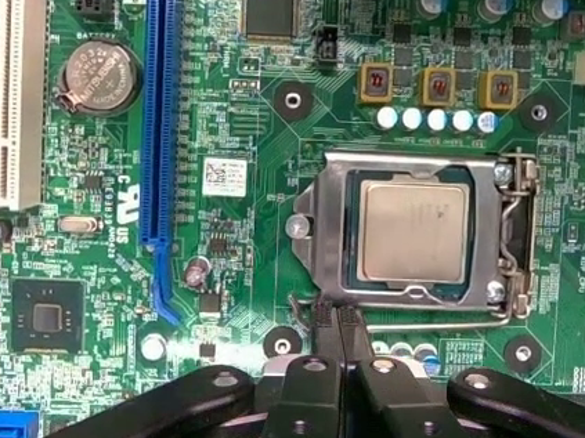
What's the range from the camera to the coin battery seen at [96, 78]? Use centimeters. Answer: 15.8 centimeters
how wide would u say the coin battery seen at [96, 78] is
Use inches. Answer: 0.9 inches
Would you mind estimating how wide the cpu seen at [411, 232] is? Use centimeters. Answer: 3.1 centimeters
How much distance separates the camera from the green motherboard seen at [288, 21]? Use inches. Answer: 6.4 inches
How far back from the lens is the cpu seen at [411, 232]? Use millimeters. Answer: 162 millimeters
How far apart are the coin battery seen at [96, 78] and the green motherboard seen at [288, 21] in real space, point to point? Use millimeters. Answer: 58 millimeters
